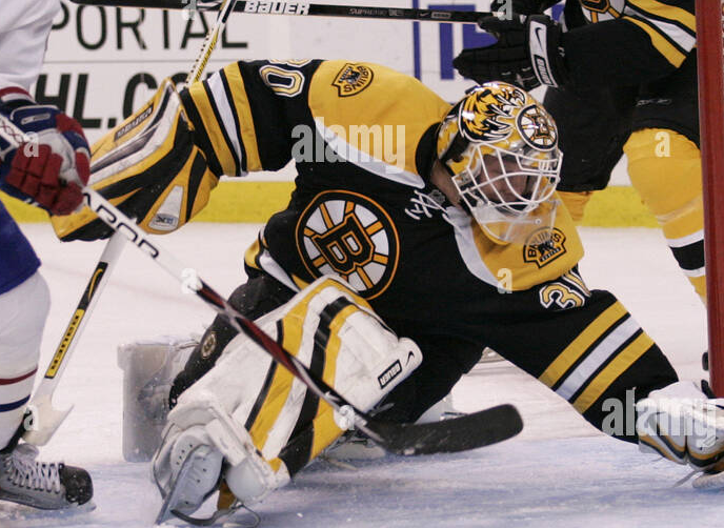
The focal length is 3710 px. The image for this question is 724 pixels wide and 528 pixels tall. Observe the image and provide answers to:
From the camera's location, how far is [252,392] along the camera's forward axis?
16.9 ft

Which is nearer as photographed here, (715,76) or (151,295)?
(715,76)

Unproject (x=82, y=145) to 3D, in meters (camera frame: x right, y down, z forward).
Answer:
(-0.38, -0.16, 5.09)

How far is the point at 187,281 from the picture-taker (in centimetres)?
507

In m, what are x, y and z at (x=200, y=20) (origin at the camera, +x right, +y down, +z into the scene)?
(-0.48, -0.72, 11.01)

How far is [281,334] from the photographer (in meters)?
5.29

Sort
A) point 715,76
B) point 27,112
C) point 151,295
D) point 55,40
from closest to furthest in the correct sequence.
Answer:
point 27,112 < point 715,76 < point 151,295 < point 55,40

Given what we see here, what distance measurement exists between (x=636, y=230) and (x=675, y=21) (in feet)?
12.8

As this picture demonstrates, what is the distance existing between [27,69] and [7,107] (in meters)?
0.12

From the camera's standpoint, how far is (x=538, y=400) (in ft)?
23.1

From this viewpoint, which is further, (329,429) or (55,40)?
(55,40)

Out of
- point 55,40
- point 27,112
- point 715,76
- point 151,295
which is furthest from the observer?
point 55,40

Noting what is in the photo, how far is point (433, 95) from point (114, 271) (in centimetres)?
382

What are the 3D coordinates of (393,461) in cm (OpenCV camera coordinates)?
(5, 33, 614)

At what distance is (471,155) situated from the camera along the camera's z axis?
17.4 feet

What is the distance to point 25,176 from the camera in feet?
15.9

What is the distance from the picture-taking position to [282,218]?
5.76 m

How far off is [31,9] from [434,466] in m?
1.27

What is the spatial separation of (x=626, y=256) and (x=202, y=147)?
4.26 meters

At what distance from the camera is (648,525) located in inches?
207

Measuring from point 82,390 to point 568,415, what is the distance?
1020 millimetres

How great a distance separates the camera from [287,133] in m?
5.64

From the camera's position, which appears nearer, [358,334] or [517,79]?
[358,334]
